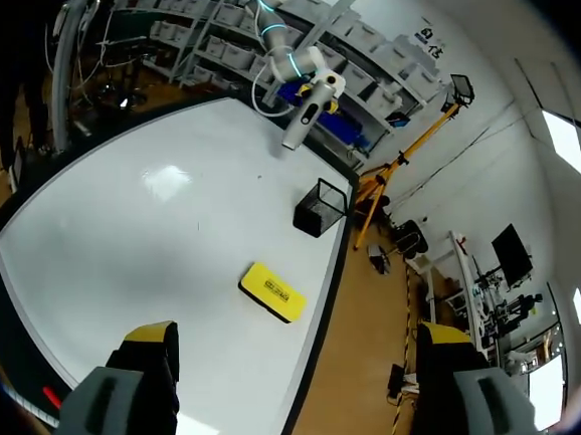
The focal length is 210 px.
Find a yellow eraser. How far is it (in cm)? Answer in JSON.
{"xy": [270, 292], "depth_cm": 32.6}
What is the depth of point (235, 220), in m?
0.39
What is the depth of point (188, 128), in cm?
44.9
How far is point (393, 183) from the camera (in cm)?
244.2
